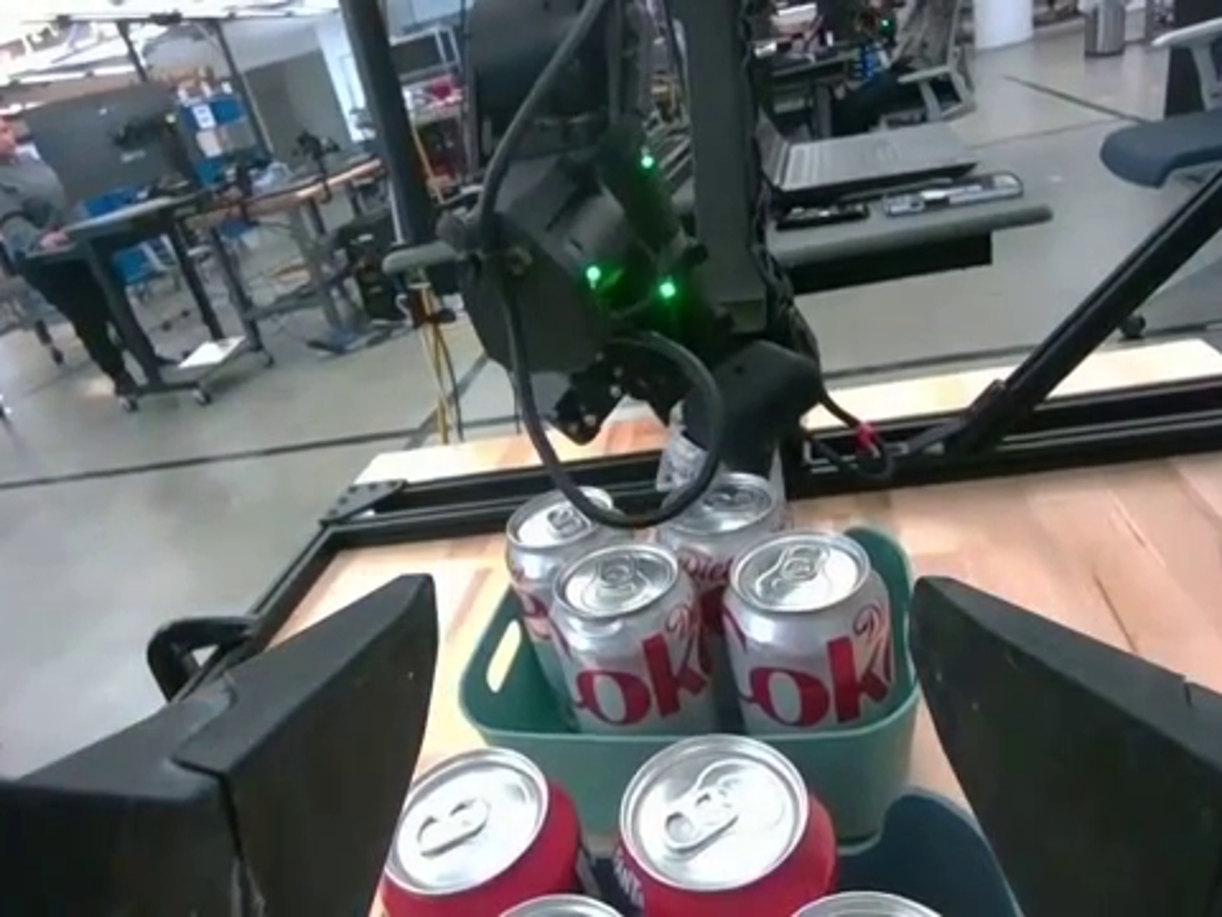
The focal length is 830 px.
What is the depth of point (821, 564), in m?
0.325
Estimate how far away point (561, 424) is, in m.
0.407
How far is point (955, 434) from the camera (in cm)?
57.2
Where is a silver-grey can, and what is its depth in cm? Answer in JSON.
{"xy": [627, 620], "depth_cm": 32.6}
